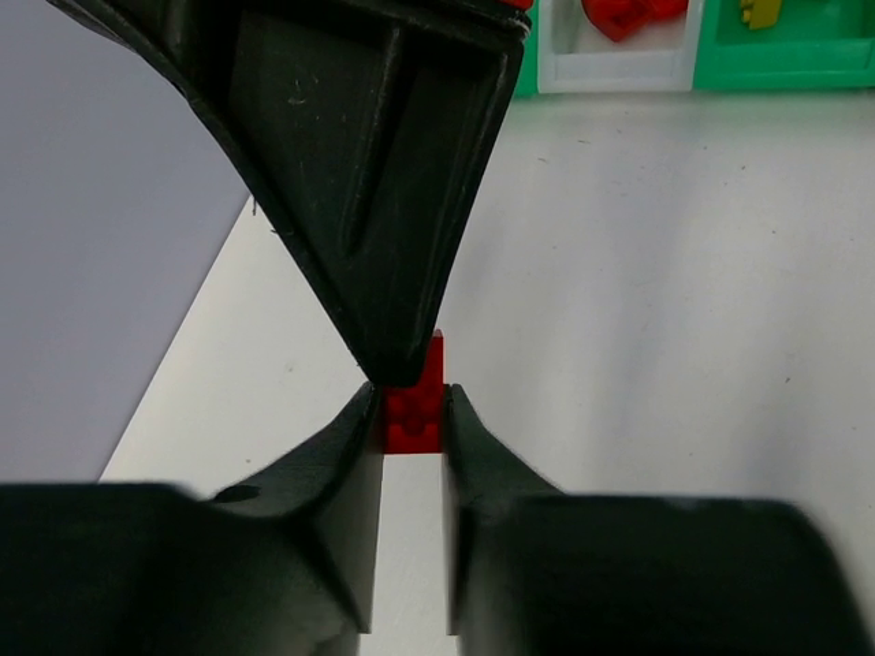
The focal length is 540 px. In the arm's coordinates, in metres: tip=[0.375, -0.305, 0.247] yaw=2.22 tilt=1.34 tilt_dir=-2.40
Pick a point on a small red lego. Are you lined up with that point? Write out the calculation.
Small red lego: at (414, 409)
Going straight down, the gripper lands at: (414, 394)
Error right in the image ~ 0.005 m
Error up in the image ~ -0.008 m
Image right, in the arm's axes = (cos(yaw), sin(yaw)) = (cos(2.22), sin(2.22)) = (-0.605, 0.797)
Image up, in the arm's axes = (-sin(yaw), cos(yaw)) = (-0.797, -0.605)
Move = error right * image right + error up * image up = 0.005 * (-0.605, 0.797) + (-0.008) * (-0.797, -0.605) = (0.003, 0.009) m
New position = tip + move = (0.375, -0.305) + (0.003, 0.009) = (0.378, -0.296) m
Distance to move = sqrt(0.003**2 + 0.009**2) = 0.009 m
Lined up (within 0.02 m)? 0.009 < 0.02, so yes
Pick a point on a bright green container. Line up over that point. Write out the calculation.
Bright green container: at (818, 47)
Going straight down, the gripper lands at: (414, 394)
Error right in the image ~ 0.210 m
Error up in the image ~ 0.285 m
Image right, in the arm's axes = (cos(yaw), sin(yaw)) = (cos(2.22), sin(2.22)) = (-0.605, 0.797)
Image up, in the arm's axes = (-sin(yaw), cos(yaw)) = (-0.797, -0.605)
Move = error right * image right + error up * image up = 0.210 * (-0.605, 0.797) + 0.285 * (-0.797, -0.605) = (-0.354, -0.005) m
New position = tip + move = (0.375, -0.305) + (-0.354, -0.005) = (0.021, -0.310) m
Distance to move = sqrt((-0.354)**2 + (-0.005)**2) = 0.354 m
Lined up already (within 0.02 m)? 0.354 >= 0.02, so no
